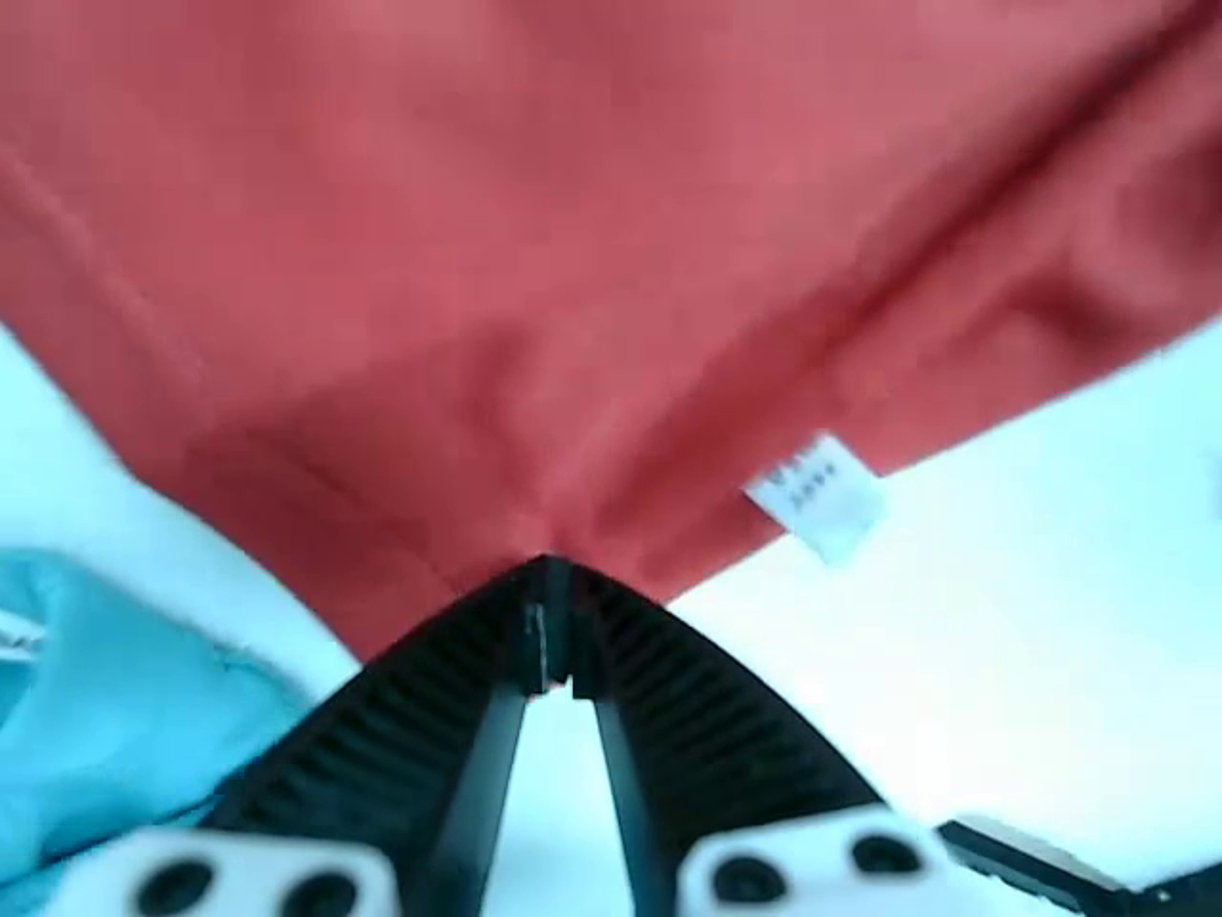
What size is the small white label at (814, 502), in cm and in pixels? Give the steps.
Physical size ≈ 1.6 cm
Edge pixels: (789, 531), (855, 457)
Apparent size = √((855 − 789)² + (531 − 457)²) = 99 px
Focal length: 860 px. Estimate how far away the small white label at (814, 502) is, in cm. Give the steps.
Depth = focal length × physical size ÷ apparent size = 860 × 1.6 ÷ 99 = 13.9 cm
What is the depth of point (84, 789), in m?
0.14
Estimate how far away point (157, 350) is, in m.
0.12
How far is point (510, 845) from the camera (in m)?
0.18
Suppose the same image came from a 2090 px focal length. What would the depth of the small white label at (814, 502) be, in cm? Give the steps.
Depth = focal length × physical size ÷ apparent size = 2090 × 1.6 ÷ 99 = 33.8 cm
